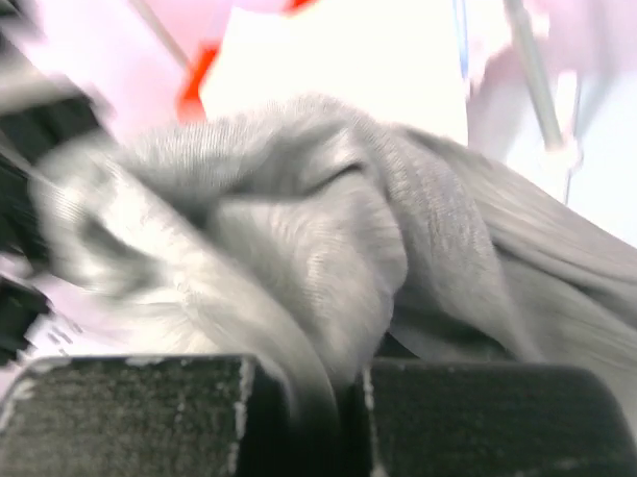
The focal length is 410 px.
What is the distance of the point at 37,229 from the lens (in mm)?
216

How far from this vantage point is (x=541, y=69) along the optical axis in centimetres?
51.5

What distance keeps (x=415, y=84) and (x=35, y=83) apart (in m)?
0.503

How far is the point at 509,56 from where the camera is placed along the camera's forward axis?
2.470ft

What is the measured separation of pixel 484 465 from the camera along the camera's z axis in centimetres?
2.9

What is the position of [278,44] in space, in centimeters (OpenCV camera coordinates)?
(-5.1, -24.9, 52.1)

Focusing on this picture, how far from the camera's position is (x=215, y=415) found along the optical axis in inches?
1.25

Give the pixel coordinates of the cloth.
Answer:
(334,226)

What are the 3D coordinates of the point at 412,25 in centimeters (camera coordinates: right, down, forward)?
(13.3, -30.1, 57.0)

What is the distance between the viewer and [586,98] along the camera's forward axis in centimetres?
65.9

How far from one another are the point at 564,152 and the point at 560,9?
24.1 centimetres

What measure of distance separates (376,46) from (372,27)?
0.081 ft

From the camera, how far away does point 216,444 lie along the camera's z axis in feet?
0.100

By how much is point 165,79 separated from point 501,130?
0.623m

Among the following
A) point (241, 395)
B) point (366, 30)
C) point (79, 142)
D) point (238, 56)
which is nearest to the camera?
point (241, 395)

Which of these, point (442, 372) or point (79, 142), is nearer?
point (442, 372)

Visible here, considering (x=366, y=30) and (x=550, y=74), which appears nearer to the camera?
(x=366, y=30)

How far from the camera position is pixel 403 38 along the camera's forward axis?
574 millimetres
